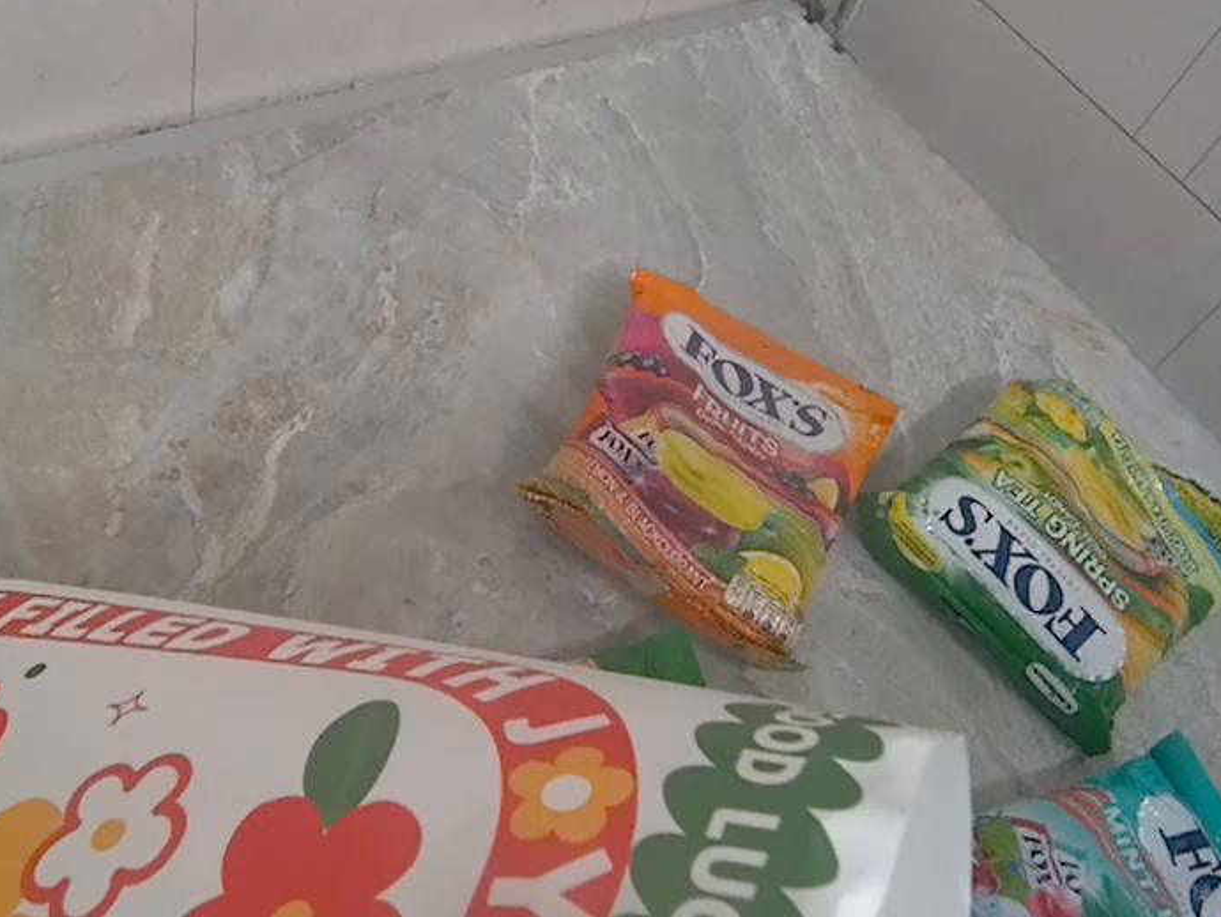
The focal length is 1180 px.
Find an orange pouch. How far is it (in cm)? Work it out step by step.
Position in the image: (706, 470)
Edge pixels: (587, 402), (835, 535)
Size in the image = √((835 − 587)² + (535 − 402)²) = 281 px
Physical size ≈ 12.3 cm
Distance from the camera = focal length × physical size ÷ size in the image = 1180 × 12.3 ÷ 281 = 51.7 cm
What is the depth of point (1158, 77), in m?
0.67
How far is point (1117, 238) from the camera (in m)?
0.71
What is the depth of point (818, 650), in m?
0.50
